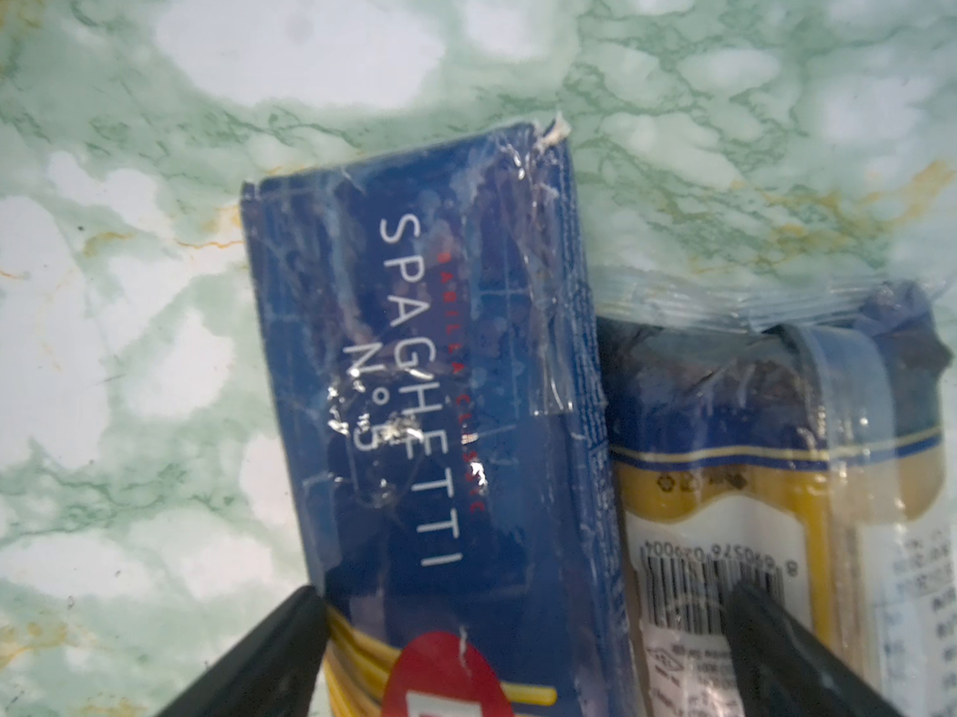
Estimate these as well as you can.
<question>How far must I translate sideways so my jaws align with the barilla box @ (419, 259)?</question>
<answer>left by 2.0 centimetres</answer>
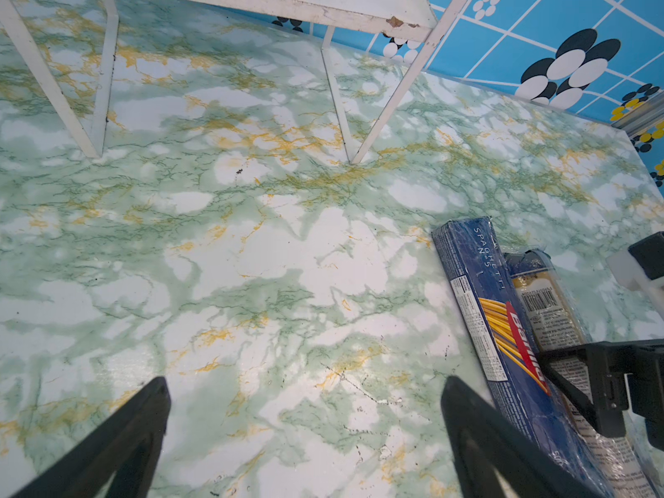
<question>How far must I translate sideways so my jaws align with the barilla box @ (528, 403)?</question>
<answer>right by 21.0 centimetres</answer>
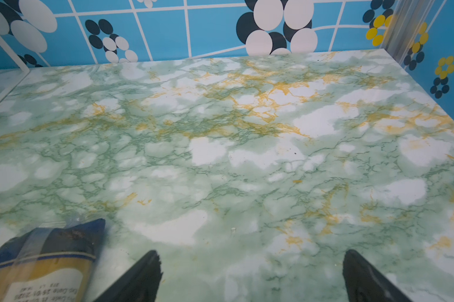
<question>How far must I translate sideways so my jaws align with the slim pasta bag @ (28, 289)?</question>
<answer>left by 14.3 centimetres</answer>
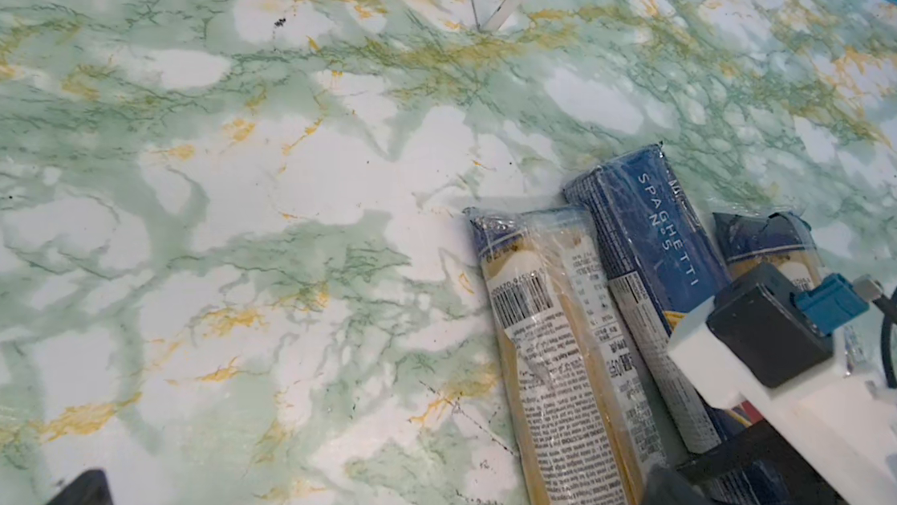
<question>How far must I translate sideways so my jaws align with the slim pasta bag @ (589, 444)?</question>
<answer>right by 10.5 centimetres</answer>
